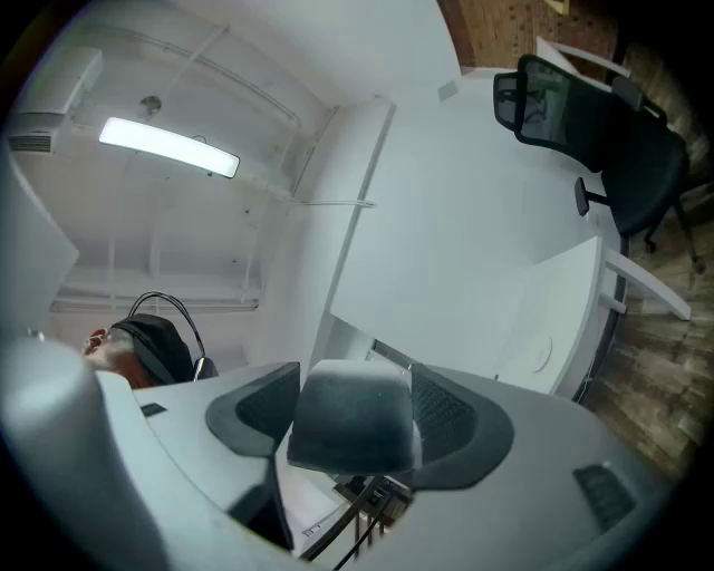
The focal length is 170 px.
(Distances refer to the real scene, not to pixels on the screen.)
The segment joining pixel <500, 307> and pixel <343, 149> has a length of 208 cm.
Relative to the camera, pixel <343, 149> sits at a depth of 158 cm.
The picture puts pixel <433, 230> at a depth of 114 cm.
Of pixel <415, 357> and pixel <243, 190>, the lower depth value goes to pixel <415, 357>.
The distance between the lens and pixel <232, 207> is 171 cm.
Between pixel <379, 309> and pixel <500, 307>, the one that lies farther from the camera is pixel <379, 309>.
